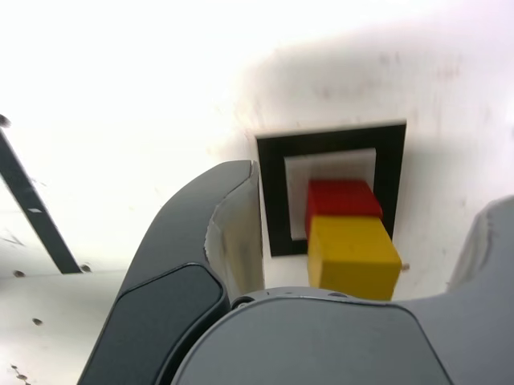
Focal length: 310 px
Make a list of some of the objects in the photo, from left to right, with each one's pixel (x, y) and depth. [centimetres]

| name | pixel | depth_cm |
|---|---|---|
| red block | [334, 197] | 20.3 |
| yellow block | [352, 256] | 16.1 |

